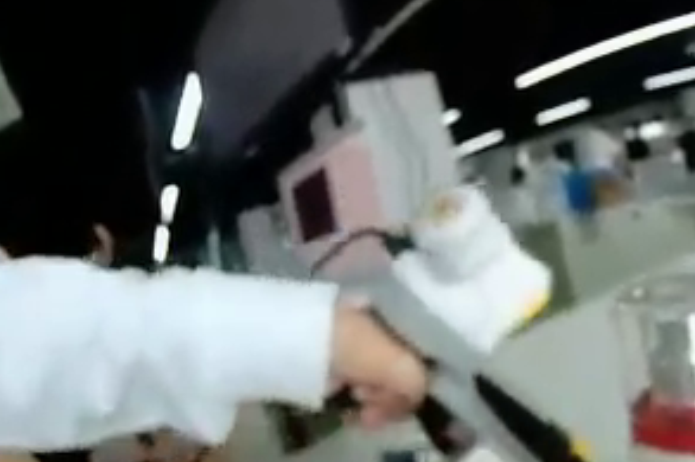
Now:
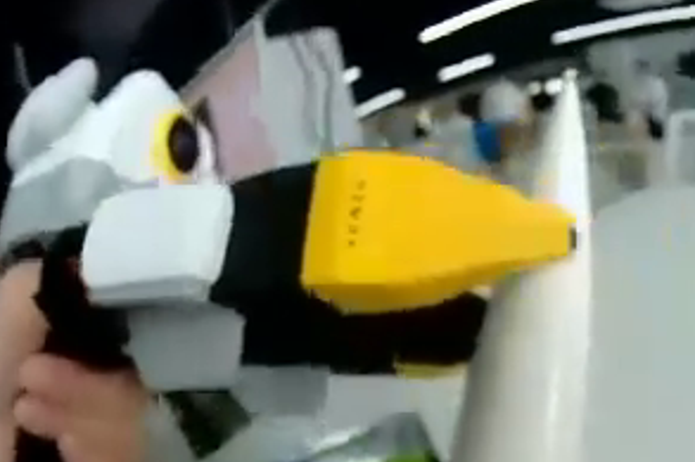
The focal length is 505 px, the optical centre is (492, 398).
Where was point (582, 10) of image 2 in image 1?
[671, 56]
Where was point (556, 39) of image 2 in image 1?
[648, 85]
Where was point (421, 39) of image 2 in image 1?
[517, 84]
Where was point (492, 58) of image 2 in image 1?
[587, 102]
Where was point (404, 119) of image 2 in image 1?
[503, 160]
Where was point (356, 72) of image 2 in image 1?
[455, 114]
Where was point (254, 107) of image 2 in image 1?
[372, 182]
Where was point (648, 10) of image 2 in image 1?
out of view
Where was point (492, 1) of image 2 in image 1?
[584, 47]
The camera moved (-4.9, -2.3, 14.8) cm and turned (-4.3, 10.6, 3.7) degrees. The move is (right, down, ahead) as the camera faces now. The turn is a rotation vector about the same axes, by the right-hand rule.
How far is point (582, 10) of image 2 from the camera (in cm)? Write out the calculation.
Same point in image 1: (671, 56)
Lens distortion: too large to triangulate
Estimated depth: about 301.3 cm
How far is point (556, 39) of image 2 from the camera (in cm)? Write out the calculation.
Same point in image 1: (648, 85)
Lens distortion: too large to triangulate
Estimated depth: about 322.3 cm
